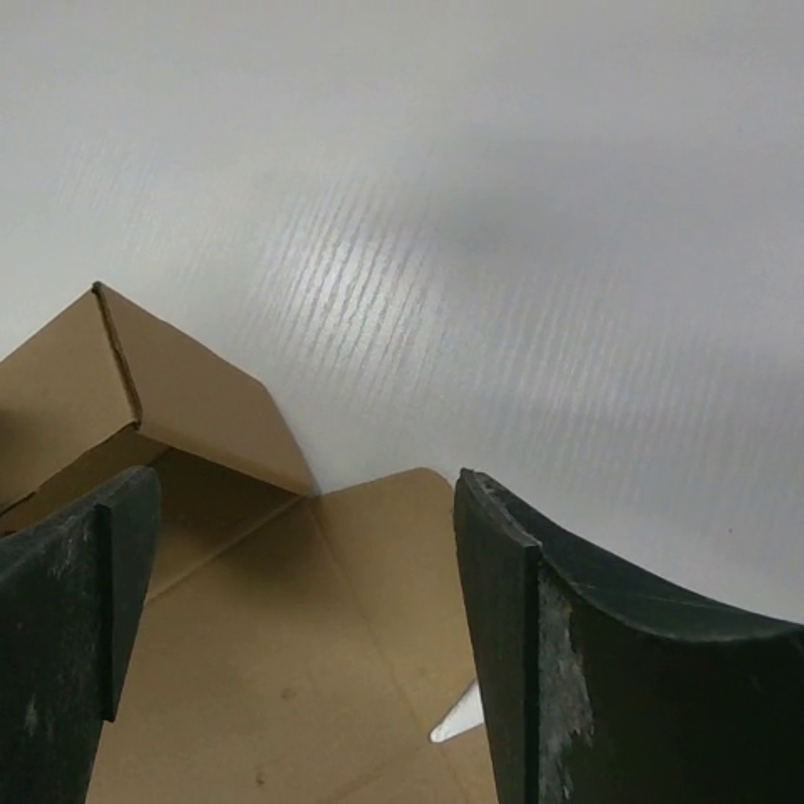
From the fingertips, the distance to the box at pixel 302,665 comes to 12 centimeters.
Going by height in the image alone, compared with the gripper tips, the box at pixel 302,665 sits lower.
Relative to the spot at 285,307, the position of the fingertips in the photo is lower.
